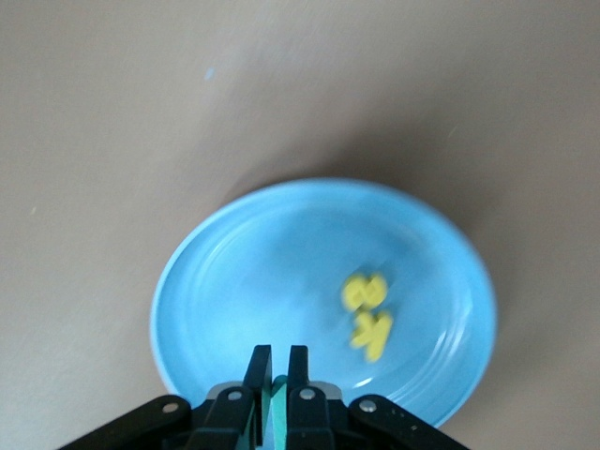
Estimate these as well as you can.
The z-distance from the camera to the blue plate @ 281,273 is 21.5 centimetres.
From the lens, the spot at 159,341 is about 21.4 centimetres away.
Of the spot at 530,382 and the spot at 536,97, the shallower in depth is the spot at 536,97.
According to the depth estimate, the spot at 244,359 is 23.5 centimetres from the camera.
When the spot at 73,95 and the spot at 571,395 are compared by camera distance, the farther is the spot at 571,395.
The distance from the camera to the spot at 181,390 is 22.6 centimetres.
